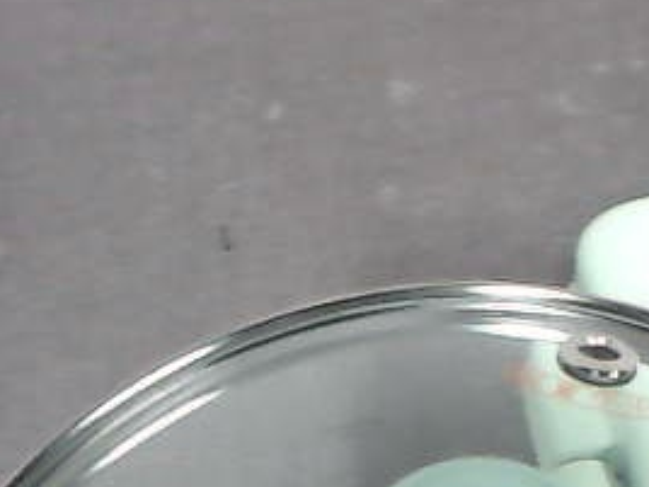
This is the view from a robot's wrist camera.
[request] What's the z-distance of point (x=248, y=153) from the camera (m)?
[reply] 0.540 m
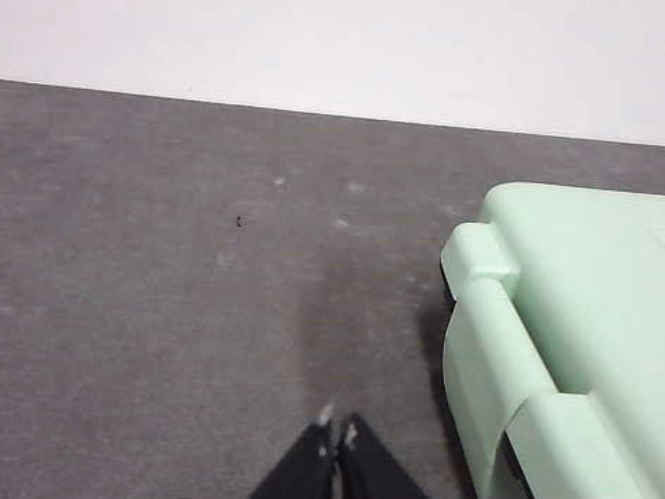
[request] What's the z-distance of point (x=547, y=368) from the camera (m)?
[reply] 0.236 m
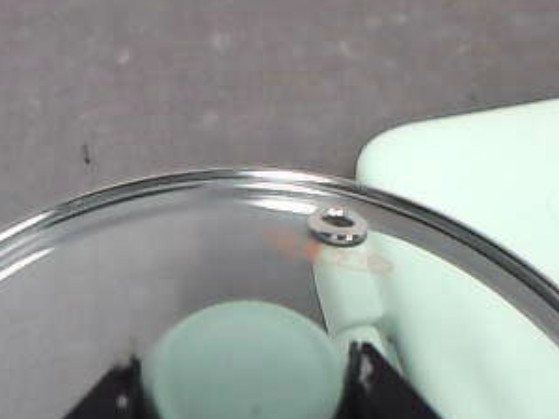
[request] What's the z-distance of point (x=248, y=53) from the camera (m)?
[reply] 0.541 m
